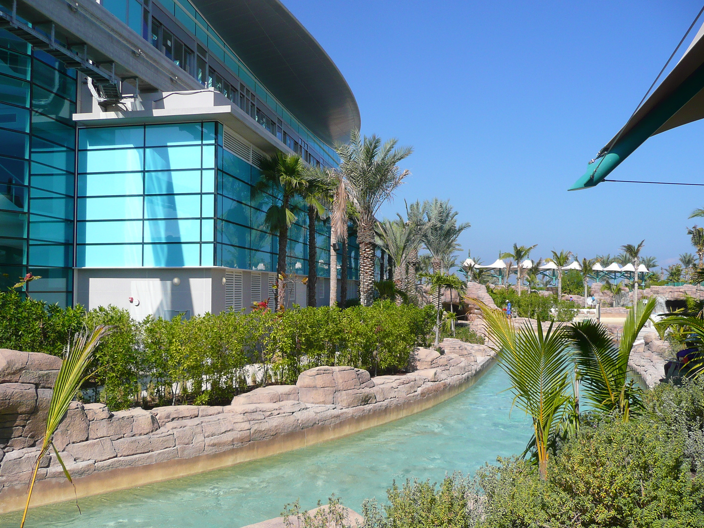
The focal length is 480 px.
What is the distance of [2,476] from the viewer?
6.05 metres

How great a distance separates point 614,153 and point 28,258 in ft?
54.5

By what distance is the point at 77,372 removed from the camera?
3612mm

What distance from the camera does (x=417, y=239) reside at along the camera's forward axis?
31.8 metres

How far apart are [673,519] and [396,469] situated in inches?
212

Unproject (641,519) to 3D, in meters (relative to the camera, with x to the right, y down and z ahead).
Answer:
(2.01, 1.77, 3.34)

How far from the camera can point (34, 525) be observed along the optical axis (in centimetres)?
586

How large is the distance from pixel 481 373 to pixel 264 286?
365 inches

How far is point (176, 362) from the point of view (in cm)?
849

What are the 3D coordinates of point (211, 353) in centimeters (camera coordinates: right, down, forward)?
(-256, 163, 873)

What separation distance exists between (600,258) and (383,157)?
224 feet

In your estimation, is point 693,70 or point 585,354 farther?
point 585,354

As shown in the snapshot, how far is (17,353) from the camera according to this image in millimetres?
6414

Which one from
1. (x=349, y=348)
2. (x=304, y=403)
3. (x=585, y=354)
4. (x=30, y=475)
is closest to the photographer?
(x=585, y=354)

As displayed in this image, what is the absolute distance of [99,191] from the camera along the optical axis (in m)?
16.4

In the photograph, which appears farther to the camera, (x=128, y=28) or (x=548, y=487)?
(x=128, y=28)

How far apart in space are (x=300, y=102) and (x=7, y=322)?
23.8 m

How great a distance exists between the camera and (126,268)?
16030 mm

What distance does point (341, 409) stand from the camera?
9.70 m

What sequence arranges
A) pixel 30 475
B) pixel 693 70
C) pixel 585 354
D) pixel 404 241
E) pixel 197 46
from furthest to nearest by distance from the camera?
pixel 404 241, pixel 197 46, pixel 30 475, pixel 585 354, pixel 693 70

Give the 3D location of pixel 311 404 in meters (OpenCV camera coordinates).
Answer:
(-0.79, 2.77, 9.42)

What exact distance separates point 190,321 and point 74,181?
1042cm

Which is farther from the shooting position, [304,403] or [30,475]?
[304,403]
